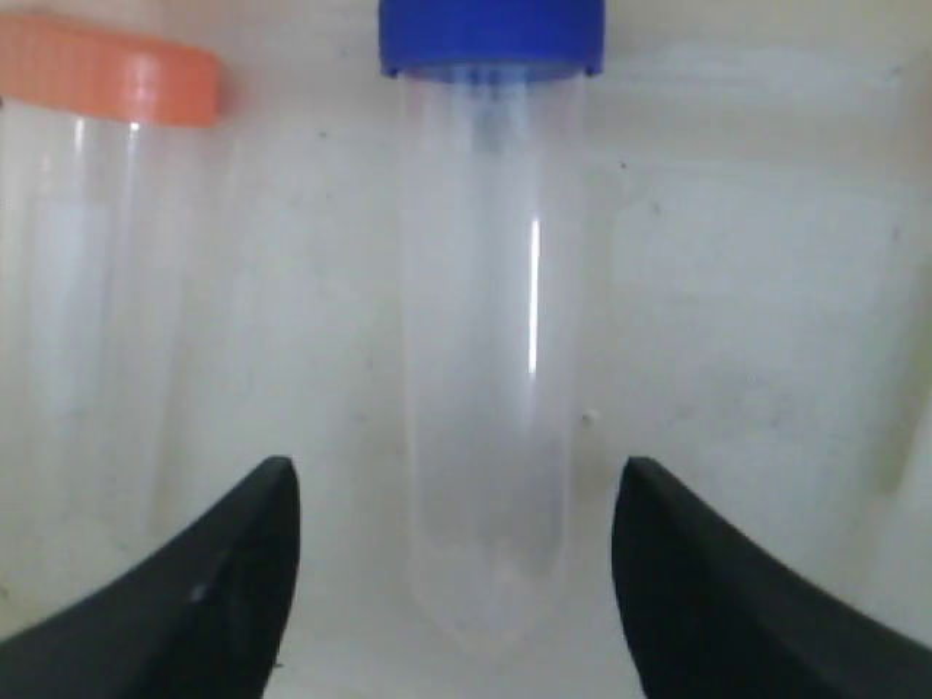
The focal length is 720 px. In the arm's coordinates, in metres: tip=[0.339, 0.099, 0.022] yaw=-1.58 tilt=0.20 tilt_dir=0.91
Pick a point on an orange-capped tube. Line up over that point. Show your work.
Orange-capped tube: pixel (92, 372)
Where the gripper would land: (474, 465)
Offset right in the image ≈ -0.078 m
Offset up in the image ≈ 0.013 m
Image right, in the arm's axes = (cos(yaw), sin(yaw)) = (cos(-1.58), sin(-1.58)) = (-0.009, -1.000)
Image up, in the arm's axes = (-sin(yaw), cos(yaw)) = (1.000, -0.009)
Move = offset right × image right + offset up × image up = -0.078 × (-0.009, -1.000) + 0.013 × (1.000, -0.009) = (0.014, 0.078) m
New position = tip + move = (0.339, 0.099) + (0.014, 0.078) = (0.353, 0.177) m
Length of the move = √(0.014² + 0.078²) = 0.079 m
Lined up before the move (within 0.02 m)? 0.079 ≥ 0.02, so no
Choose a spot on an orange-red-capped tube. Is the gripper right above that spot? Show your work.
Orange-red-capped tube: pixel (140, 79)
Where the gripper would land: (474, 465)
Offset right in the image ≈ -0.057 m
Offset up in the image ≈ 0.068 m
Image right, in the arm's axes = (cos(yaw), sin(yaw)) = (cos(-1.58), sin(-1.58)) = (-0.009, -1.000)
Image up, in the arm's axes = (-sin(yaw), cos(yaw)) = (1.000, -0.009)
Move = offset right × image right + offset up × image up = -0.057 × (-0.009, -1.000) + 0.068 × (1.000, -0.009) = (0.069, 0.056) m
New position = tip + move = (0.339, 0.099) + (0.069, 0.056) = (0.408, 0.155) m
Length of the move = √(0.069² + 0.056²) = 0.089 m
Lined up (within 0.02 m)? 0.089 ≥ 0.02, so no
